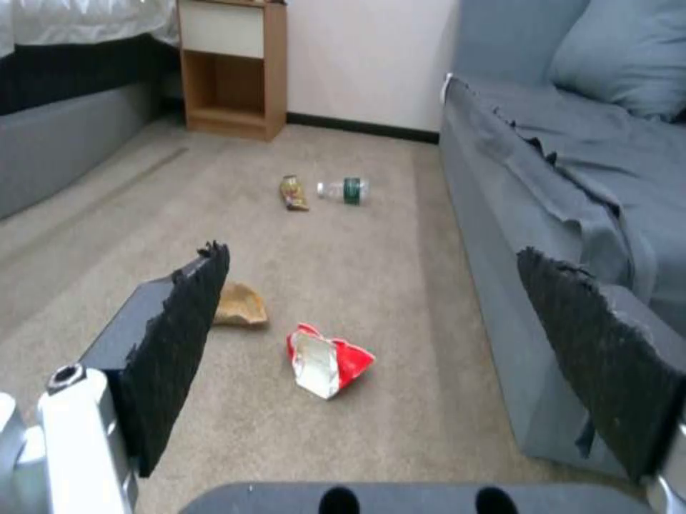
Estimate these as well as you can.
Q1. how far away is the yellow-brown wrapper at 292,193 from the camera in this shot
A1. 115.7 cm

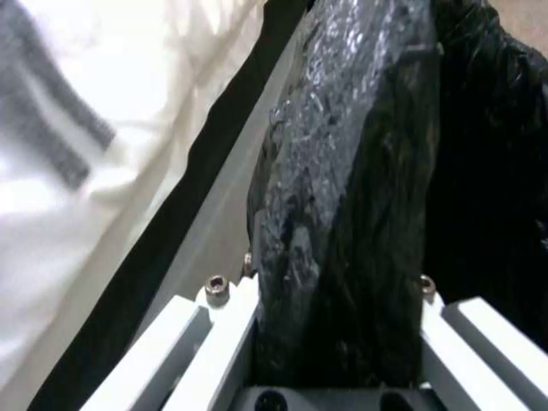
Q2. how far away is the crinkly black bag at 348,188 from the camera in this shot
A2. 6.0 cm

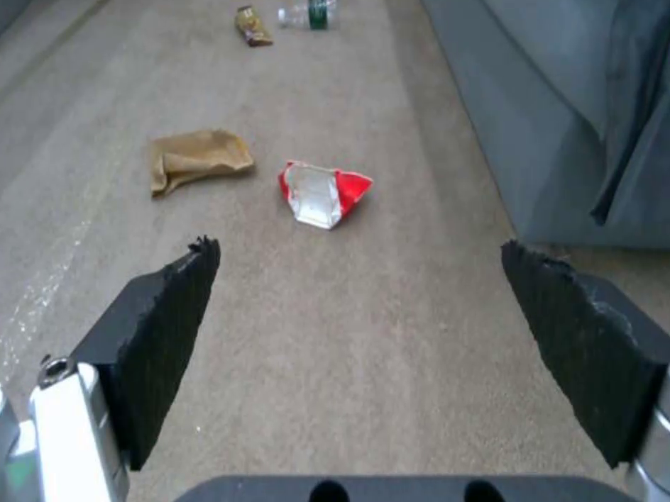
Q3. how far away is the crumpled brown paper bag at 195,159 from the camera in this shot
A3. 60.2 cm

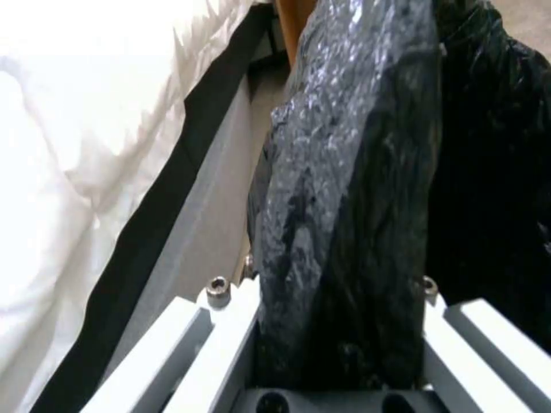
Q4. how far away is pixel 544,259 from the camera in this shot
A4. 18.5 cm

